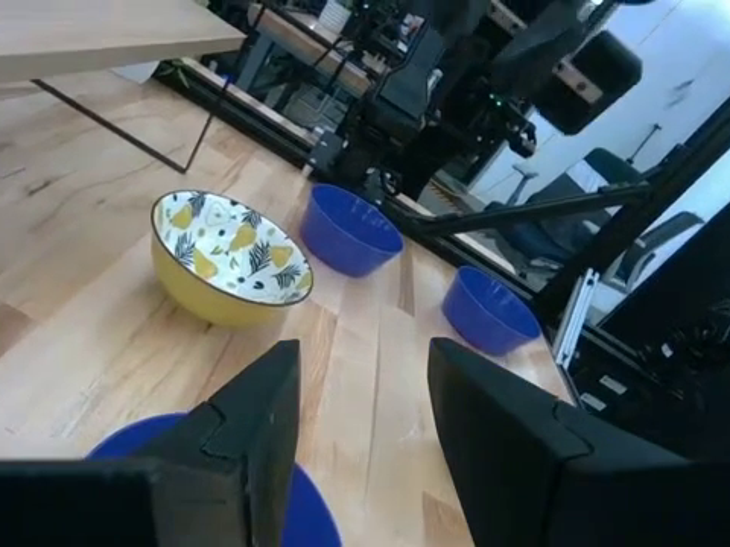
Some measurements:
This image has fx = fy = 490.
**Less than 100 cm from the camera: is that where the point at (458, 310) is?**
Yep

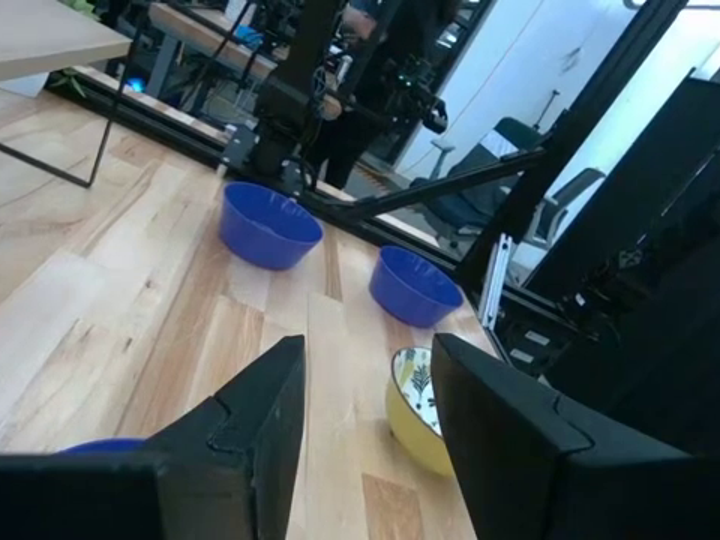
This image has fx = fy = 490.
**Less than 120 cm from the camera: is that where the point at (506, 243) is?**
Yep

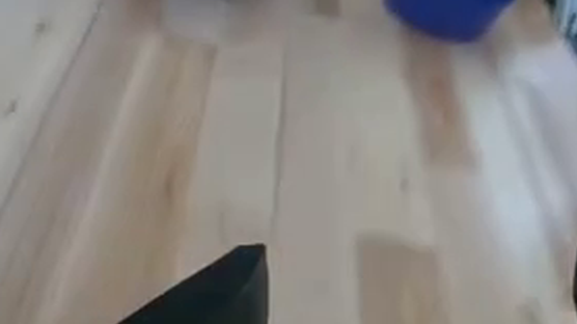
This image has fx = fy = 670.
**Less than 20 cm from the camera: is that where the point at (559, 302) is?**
Nope

